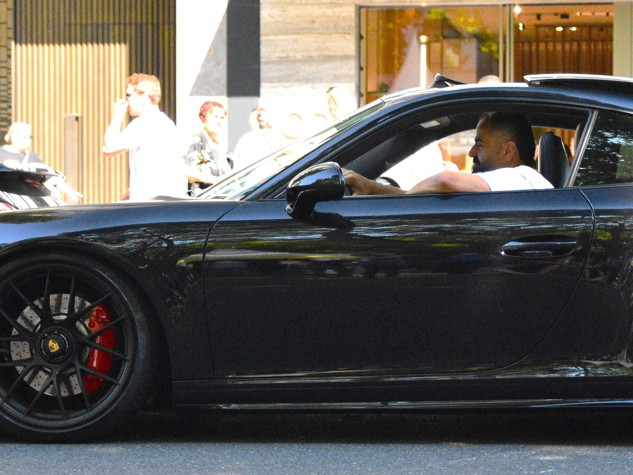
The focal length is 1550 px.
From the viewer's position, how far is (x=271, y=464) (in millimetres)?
5277

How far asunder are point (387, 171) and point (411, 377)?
3.28 feet

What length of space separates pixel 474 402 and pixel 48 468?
4.88 feet

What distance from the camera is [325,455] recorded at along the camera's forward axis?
5466 millimetres

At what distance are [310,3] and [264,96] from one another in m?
1.16

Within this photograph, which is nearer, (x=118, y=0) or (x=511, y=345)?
(x=511, y=345)

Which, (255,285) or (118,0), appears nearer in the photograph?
(255,285)

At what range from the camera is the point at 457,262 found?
5.47 metres

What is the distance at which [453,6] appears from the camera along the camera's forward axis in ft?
56.8

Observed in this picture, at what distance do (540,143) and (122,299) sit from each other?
1671 millimetres

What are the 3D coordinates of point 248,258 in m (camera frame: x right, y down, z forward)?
(-0.24, 0.07, 5.56)

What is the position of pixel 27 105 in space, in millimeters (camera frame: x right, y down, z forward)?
(-3472, -1592, 18957)

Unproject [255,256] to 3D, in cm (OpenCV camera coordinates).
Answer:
(-22, 7, 556)

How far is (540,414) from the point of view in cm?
649

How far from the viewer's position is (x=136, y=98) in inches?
460

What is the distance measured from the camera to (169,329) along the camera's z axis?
559cm

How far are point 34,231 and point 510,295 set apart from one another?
173 cm

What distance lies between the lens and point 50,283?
18.8 ft

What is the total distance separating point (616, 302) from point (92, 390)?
6.34 ft

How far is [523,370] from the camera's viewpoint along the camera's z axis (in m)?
5.45

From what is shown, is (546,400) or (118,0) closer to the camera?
(546,400)
